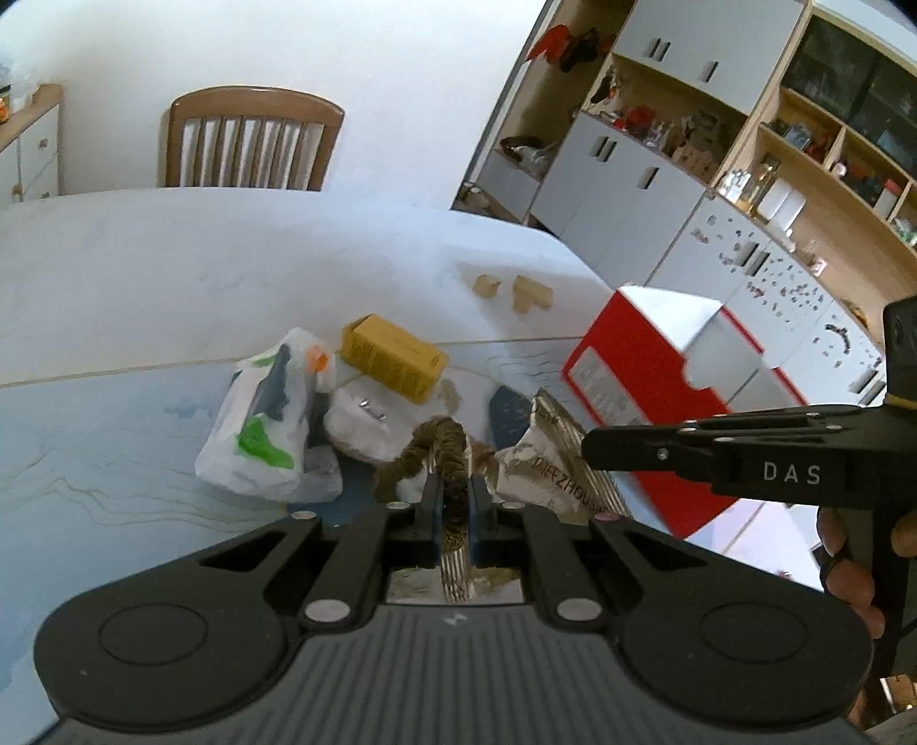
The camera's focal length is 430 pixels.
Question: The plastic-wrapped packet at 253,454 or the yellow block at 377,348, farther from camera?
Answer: My answer is the yellow block.

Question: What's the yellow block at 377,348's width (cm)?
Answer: 4.2cm wide.

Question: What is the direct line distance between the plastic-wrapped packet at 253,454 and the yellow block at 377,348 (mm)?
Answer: Just about 137mm.

